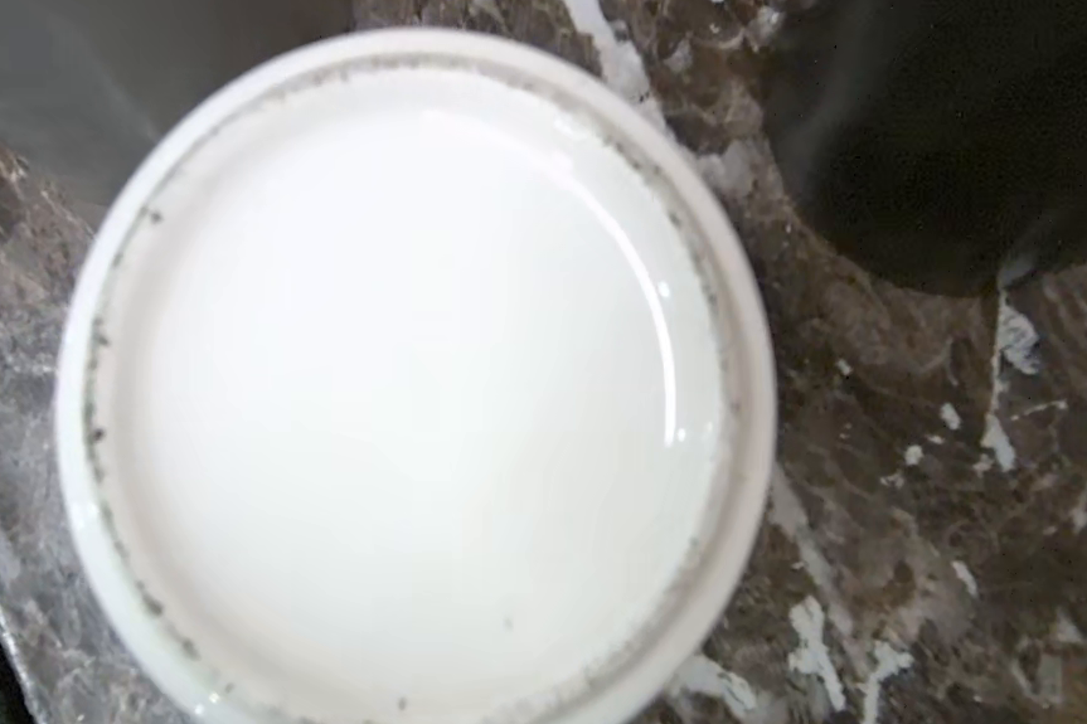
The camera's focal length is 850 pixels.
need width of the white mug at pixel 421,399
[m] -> roughly 0.074 m
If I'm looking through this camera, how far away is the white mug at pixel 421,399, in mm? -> roughly 90 mm
